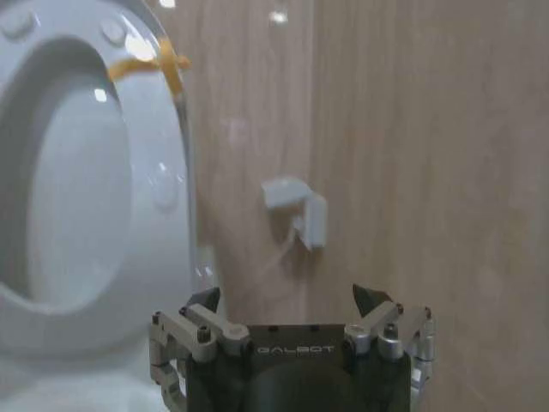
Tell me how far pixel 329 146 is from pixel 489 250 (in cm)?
44.3

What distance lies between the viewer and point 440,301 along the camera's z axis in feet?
1.084

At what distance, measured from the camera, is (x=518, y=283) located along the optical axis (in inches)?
9.50

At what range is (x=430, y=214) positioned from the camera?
0.347m

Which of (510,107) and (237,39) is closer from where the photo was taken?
(510,107)

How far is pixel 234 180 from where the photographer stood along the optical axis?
0.692 metres

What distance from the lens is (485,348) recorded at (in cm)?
27.3

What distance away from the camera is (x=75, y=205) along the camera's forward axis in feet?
1.403

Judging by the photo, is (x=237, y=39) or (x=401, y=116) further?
(x=237, y=39)

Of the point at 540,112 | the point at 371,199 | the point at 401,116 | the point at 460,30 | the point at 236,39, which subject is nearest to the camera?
the point at 540,112

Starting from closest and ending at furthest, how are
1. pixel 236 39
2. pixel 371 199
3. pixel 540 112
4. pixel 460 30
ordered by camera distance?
pixel 540 112, pixel 460 30, pixel 371 199, pixel 236 39

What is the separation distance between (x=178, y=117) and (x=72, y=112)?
0.177 metres

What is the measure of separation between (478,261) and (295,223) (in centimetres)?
45.2

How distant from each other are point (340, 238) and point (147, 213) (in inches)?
15.90

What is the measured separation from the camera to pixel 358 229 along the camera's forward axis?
537mm

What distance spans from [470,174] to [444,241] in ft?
0.218

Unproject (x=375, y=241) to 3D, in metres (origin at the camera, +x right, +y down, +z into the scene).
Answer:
(0.171, 0.038, 0.478)

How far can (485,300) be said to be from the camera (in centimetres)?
27.2

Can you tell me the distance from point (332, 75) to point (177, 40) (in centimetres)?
38.0

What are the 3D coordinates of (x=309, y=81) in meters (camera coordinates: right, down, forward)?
(0.084, -0.257, 0.716)

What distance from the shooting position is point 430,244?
34.7 centimetres

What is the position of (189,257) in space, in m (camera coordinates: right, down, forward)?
(-0.117, 0.044, 0.366)

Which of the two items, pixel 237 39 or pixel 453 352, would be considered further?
pixel 237 39
